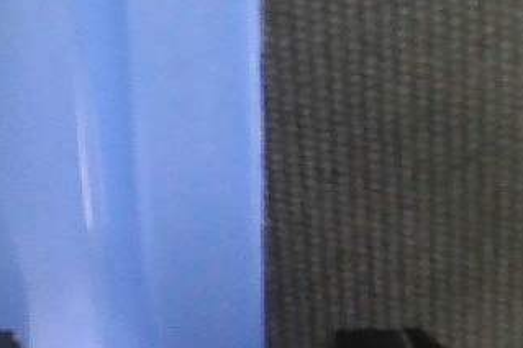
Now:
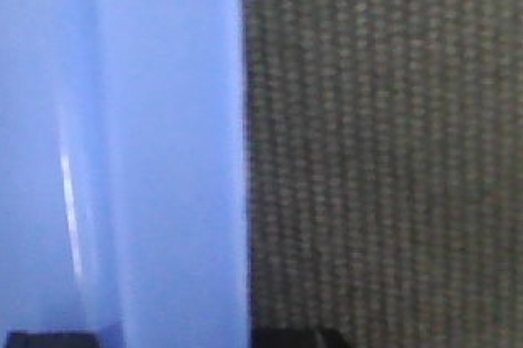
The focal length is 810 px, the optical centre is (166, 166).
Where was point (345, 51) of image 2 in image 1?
[335, 19]
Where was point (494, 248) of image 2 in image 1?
[477, 213]
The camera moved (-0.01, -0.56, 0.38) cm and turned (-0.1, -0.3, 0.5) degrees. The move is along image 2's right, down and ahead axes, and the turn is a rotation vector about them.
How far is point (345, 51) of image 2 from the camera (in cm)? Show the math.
Same point in image 1: (335, 19)
Lens distortion: small
Without the rotation = (335, 19) rotated by (0.1, 0.3, -0.5) degrees = (338, 16)
Disparity in y = 16 - 51 = -35 px
Pixels from centre = 16 - 166 = -150 px
Depth = (focal length * move down - pixels from centre * move ahead) / disparity = (810 * (-0.56) - (-150) * 0.38) / (-35) = (-453.6 - (-57)) / (-35) = -396.6 / (-35) = 11.3 cm
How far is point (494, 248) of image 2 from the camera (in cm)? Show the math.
Same point in image 1: (477, 213)
Lens distortion: small
Without the rotation = (477, 213) rotated by (0.1, 0.3, -0.5) degrees = (482, 209)
Disparity in y = 209 - 248 = -39 px
Pixels from centre = 209 - 166 = 43 px
Depth = (focal length * move down - pixels from centre * move ahead) / disparity = (810 * (-0.56) - 43 * 0.38) / (-39) = (-453.6 - 16.34) / (-39) = -469.94 / (-39) = 12.0 cm
